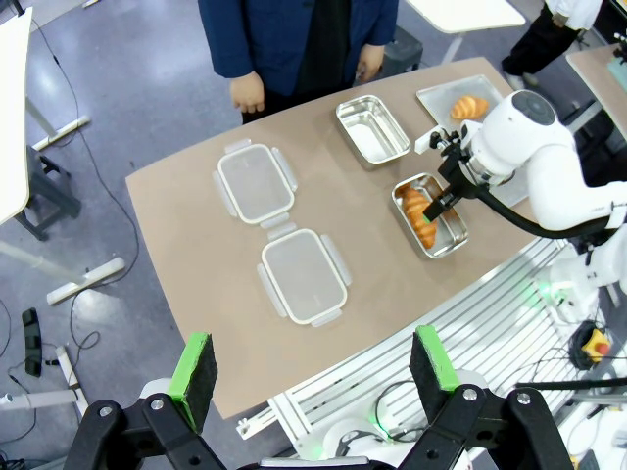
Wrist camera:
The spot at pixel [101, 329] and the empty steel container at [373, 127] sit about one thousand five hundred eighteen millimetres from each other.
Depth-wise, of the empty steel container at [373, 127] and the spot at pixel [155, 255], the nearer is the spot at pixel [155, 255].
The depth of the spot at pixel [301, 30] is seven hundred seventeen millimetres.
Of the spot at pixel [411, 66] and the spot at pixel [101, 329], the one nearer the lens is the spot at pixel [101, 329].
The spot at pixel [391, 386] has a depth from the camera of eight hundred seven millimetres.
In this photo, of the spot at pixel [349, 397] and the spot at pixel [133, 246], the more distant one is the spot at pixel [133, 246].
